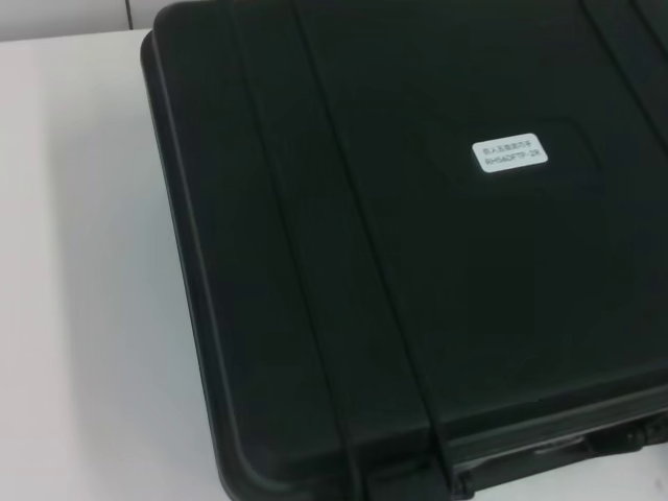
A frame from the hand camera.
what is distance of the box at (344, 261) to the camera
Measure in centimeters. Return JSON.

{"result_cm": 22.5}

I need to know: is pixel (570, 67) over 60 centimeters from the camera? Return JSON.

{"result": false}

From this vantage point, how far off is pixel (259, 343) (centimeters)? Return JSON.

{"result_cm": 20.6}

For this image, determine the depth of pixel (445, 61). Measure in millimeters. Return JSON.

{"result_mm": 282}

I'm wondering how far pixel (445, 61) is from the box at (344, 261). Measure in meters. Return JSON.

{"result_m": 0.114}

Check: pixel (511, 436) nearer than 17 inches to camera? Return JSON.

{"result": true}

